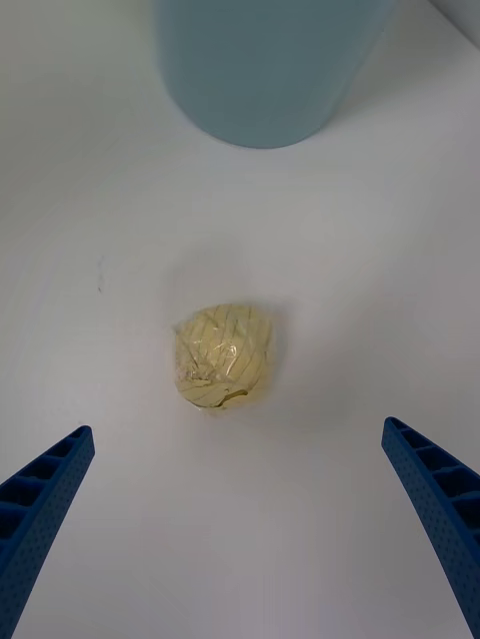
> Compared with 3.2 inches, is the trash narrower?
yes
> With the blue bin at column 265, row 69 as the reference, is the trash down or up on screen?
down
